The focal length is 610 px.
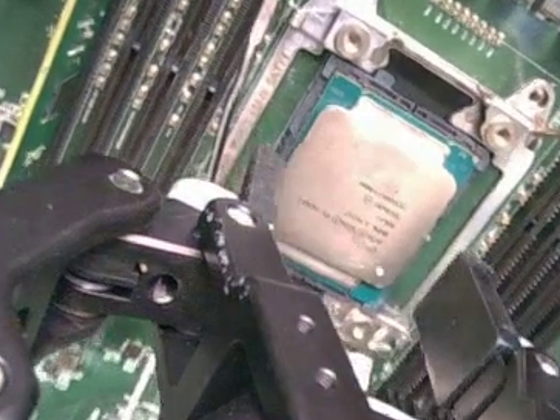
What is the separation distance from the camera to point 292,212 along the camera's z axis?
0.168 metres

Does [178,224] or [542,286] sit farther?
[542,286]

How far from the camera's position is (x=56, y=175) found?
0.097 metres

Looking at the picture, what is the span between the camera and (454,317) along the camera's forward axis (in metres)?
0.133

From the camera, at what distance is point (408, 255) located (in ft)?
0.565

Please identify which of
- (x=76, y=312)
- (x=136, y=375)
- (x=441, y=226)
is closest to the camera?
(x=76, y=312)

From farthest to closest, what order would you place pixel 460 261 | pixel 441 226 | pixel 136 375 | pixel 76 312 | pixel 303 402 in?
pixel 136 375, pixel 441 226, pixel 460 261, pixel 76 312, pixel 303 402

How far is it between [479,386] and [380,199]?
0.065m

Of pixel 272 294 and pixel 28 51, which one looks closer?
pixel 272 294

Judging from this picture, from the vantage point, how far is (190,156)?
0.169m

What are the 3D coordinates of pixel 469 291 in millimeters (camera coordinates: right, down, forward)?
(43, 18, 134)

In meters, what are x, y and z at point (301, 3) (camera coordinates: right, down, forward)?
(0.006, -0.050, 0.155)

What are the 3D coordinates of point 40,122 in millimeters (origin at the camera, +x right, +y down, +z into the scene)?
(-54, -19, 144)

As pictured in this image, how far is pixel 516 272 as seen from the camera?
7.11 inches

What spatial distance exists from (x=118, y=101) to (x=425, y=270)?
99 mm

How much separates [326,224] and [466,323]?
0.054 meters

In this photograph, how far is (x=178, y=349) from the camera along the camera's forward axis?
10.6 centimetres

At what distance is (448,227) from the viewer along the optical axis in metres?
0.178

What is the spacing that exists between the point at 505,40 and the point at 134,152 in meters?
0.101

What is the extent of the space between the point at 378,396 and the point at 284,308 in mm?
124

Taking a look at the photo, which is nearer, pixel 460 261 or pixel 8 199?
pixel 8 199

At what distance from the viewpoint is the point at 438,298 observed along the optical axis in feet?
0.470

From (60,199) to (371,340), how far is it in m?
0.121
